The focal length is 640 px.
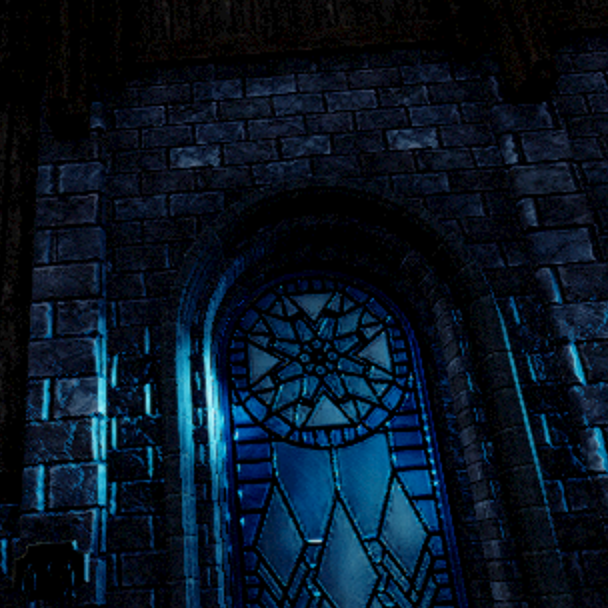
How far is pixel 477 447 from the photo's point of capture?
347 centimetres

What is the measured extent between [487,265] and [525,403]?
869 millimetres

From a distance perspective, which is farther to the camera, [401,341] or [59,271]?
[401,341]

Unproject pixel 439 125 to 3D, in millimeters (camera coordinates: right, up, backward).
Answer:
(875, 1174, -4440)

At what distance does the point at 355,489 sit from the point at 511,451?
949 millimetres

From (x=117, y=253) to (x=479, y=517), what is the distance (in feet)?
8.46

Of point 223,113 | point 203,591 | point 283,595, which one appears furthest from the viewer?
point 223,113

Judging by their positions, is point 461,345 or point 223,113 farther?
point 223,113

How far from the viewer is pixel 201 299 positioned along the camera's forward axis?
3723 millimetres

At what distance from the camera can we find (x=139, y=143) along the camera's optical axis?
4240 millimetres

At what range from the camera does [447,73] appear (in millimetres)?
4635

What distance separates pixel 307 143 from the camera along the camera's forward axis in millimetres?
4316

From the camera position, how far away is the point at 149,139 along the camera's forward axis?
4260 mm

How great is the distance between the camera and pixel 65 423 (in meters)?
3.35

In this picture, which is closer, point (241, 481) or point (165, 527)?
point (165, 527)

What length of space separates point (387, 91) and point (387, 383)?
6.56ft

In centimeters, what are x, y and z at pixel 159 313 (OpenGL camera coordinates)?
(-87, -6, -373)

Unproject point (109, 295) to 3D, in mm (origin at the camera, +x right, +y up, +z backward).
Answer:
(-1179, 49, -3761)

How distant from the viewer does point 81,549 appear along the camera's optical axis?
121 inches

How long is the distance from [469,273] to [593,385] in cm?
91

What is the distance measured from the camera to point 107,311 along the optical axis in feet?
12.2

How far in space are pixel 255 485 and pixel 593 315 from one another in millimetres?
2181

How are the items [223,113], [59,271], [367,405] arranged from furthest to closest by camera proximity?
[223,113] > [367,405] > [59,271]
